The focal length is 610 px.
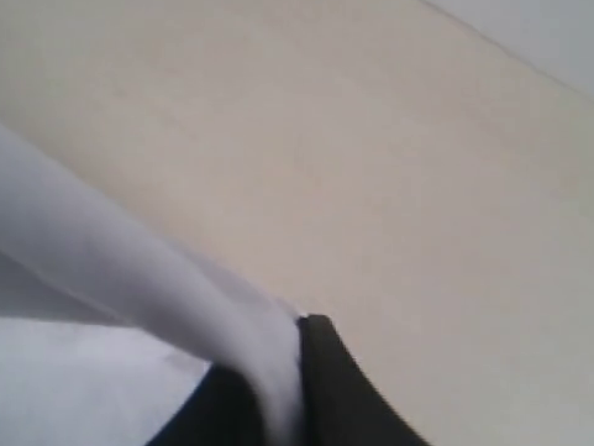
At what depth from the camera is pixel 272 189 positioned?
248 millimetres

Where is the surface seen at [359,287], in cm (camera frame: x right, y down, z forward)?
(2.5, 2.6, 24.8)

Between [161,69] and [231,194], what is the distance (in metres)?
0.059

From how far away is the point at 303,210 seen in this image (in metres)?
0.249

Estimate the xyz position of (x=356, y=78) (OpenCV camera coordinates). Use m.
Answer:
(0.026, -0.063, 0.265)

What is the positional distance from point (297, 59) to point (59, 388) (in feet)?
0.521

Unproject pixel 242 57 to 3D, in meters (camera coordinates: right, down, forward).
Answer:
(-0.023, -0.070, 0.255)

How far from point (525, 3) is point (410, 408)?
0.168 m

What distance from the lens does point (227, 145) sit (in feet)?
0.811

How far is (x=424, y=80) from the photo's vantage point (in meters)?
0.272

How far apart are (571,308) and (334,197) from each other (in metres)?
0.113

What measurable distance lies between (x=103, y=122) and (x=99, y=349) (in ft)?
0.284

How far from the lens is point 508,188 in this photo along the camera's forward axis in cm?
27.2

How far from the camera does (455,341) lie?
0.832ft

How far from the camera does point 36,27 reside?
238 mm

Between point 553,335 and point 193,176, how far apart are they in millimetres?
165

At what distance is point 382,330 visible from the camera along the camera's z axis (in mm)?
247

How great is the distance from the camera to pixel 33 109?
0.232 metres
